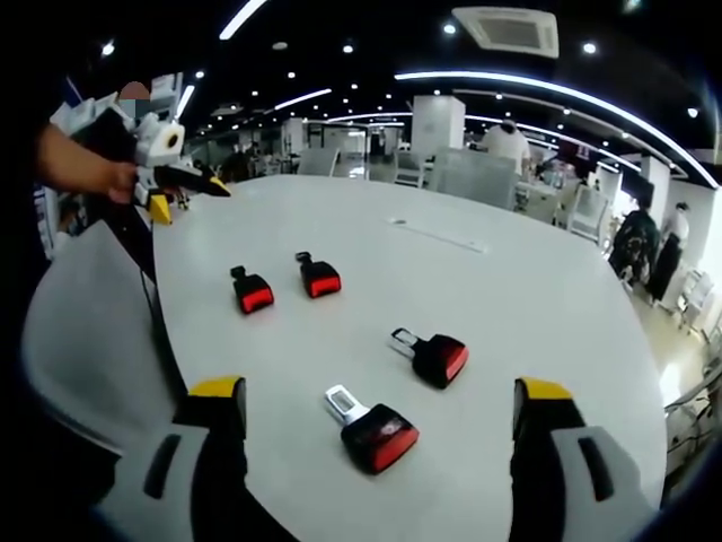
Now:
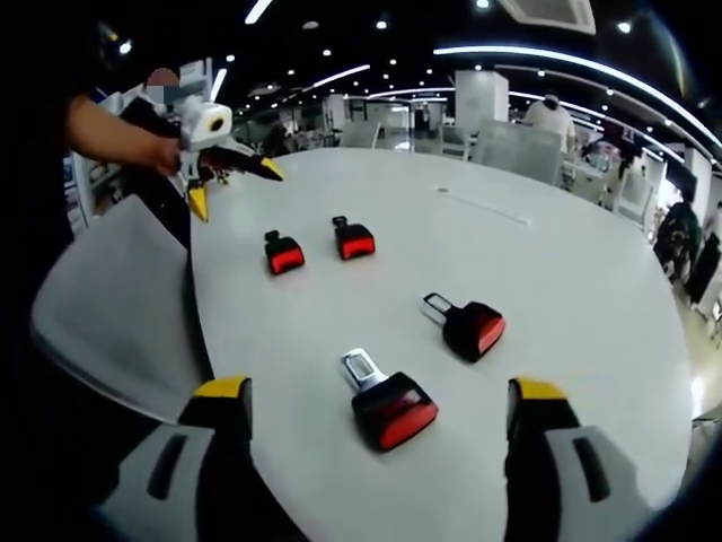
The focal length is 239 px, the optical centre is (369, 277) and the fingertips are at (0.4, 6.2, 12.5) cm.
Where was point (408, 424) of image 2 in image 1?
[395, 447]
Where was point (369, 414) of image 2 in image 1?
[358, 442]
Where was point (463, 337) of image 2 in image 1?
[431, 367]
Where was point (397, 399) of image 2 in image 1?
[382, 426]
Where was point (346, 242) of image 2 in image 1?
[314, 280]
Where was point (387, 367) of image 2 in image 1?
[366, 400]
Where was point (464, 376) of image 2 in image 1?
[435, 403]
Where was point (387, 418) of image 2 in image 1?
[376, 443]
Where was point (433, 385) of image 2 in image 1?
[410, 413]
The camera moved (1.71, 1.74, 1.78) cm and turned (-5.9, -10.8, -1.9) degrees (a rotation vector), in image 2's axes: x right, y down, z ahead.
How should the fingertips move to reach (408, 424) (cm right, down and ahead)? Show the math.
In image 1: (395, 447)
Lens distortion: too large to triangulate
Depth by eye ~ 13.0 cm
Right of the camera ~ 2.5 cm
Down from the camera ~ 9.4 cm
Offset = (right, down, depth) - fingertips = (2.5, 9.4, 13.0) - (0.4, 6.2, 12.5) = (2.1, 3.2, 0.5) cm
Between the fingers? no
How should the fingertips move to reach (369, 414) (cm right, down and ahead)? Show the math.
In image 1: (358, 442)
Lens distortion: too large to triangulate
Depth by eye ~ 13.6 cm
Right of the camera ~ 0.0 cm
Down from the camera ~ 8.9 cm
Offset = (right, down, depth) - fingertips = (0.0, 8.9, 13.6) - (0.4, 6.2, 12.5) = (-0.4, 2.7, 1.1) cm
Between the fingers? no
